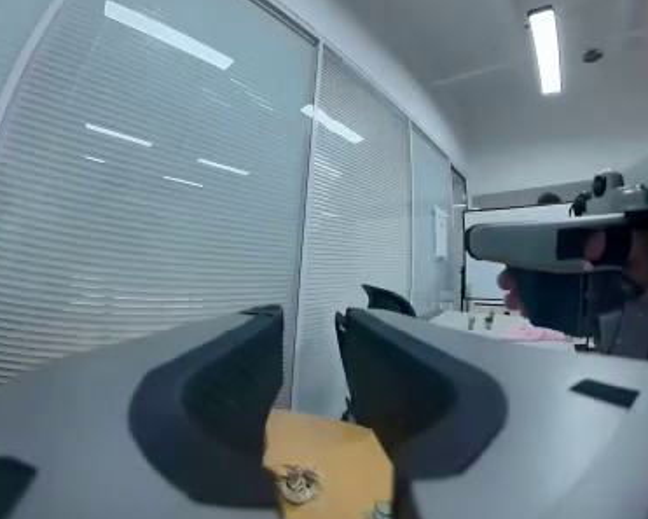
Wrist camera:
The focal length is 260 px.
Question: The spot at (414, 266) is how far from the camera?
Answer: 75.7 in

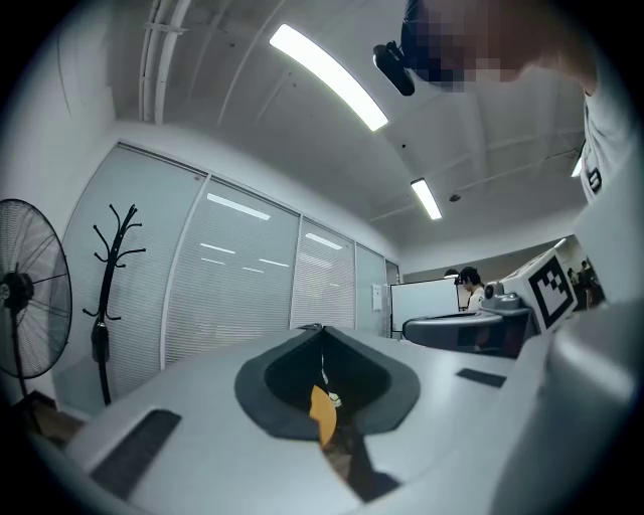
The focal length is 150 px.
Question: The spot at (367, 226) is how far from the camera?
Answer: 112.7 in

